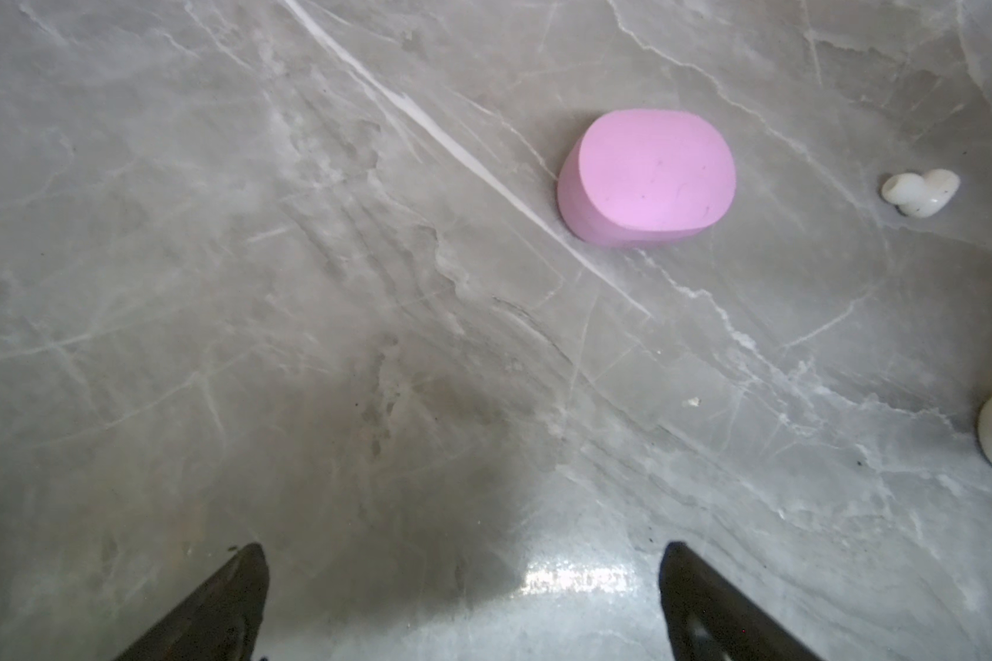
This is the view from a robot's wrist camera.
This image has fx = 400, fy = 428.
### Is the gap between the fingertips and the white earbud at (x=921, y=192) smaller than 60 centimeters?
Yes.

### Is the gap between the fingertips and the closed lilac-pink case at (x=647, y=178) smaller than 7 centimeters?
No.

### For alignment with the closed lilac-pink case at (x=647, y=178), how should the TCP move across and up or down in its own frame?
Right: 6.3 centimeters, up: 7.5 centimeters.

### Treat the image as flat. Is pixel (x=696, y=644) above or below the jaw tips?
Below.

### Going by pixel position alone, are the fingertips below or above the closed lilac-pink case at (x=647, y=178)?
Below.

